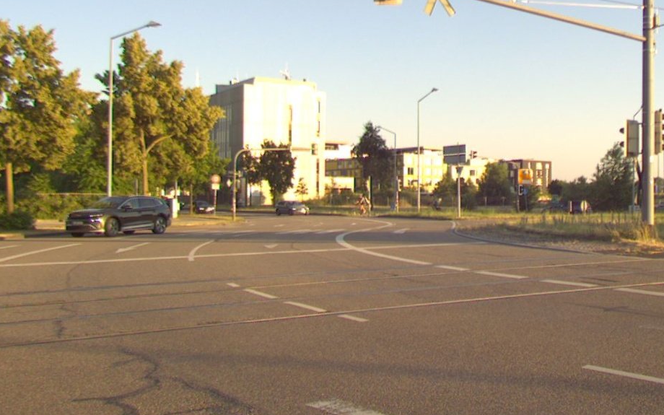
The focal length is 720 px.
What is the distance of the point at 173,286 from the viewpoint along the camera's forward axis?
41.7 feet

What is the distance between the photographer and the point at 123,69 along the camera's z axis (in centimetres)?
4279

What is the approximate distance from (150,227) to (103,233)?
8.56ft

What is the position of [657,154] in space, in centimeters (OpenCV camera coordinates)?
(867, -137, 1808)

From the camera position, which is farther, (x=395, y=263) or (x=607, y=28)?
(x=607, y=28)

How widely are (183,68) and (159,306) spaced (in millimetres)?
34026

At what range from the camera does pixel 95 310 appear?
1020 cm

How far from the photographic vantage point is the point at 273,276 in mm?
13851

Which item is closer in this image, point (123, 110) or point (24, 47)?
point (24, 47)

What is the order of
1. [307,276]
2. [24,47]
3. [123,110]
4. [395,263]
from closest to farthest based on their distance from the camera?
[307,276] < [395,263] < [24,47] < [123,110]

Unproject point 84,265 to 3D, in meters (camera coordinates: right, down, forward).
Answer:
(-5.53, 1.26, 17.64)

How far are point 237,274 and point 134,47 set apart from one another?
3145 cm

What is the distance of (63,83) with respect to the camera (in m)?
33.0

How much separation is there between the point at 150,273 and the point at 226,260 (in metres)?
2.54

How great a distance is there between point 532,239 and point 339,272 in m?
9.69

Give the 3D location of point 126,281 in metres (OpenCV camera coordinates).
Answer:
(-3.52, 1.25, 13.50)

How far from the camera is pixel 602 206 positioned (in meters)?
75.1

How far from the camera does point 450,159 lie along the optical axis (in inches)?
1897

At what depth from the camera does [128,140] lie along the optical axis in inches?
1637

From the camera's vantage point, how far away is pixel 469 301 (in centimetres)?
960

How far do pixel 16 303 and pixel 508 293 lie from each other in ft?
23.1

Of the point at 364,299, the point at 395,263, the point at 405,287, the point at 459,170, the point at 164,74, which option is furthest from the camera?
the point at 459,170

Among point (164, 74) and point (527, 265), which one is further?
point (164, 74)
